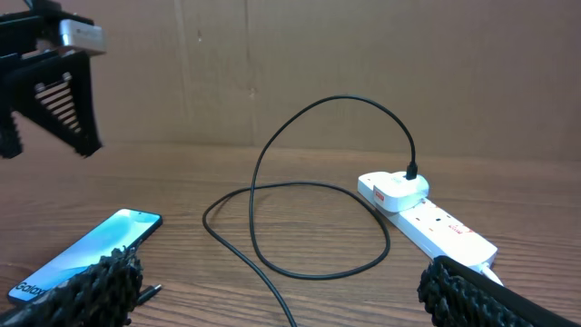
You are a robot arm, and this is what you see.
> How much left-right adjustment before the fingers are lined up with the phone located at (128, 227) (meters)? Round it. Return JSON. Positive means right.
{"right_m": -0.21}
